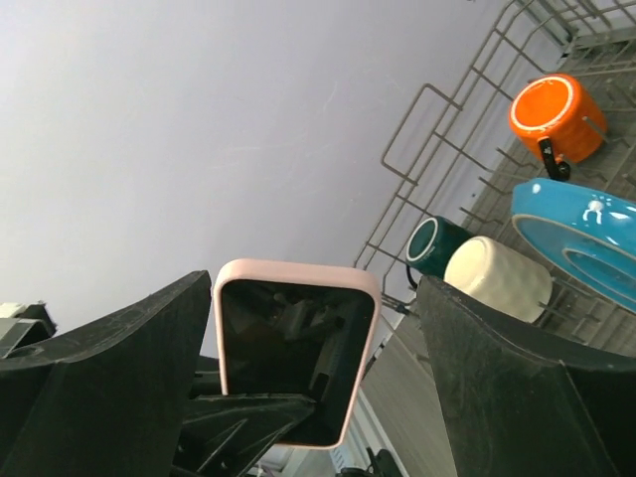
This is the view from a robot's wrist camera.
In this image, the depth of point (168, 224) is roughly 617 mm.
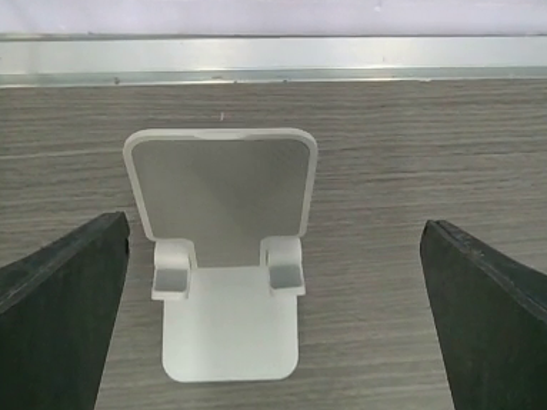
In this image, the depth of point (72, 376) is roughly 116 mm.
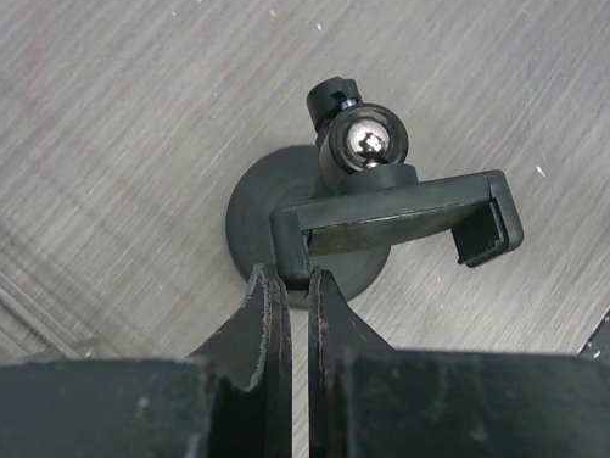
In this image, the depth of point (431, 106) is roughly 347 mm.
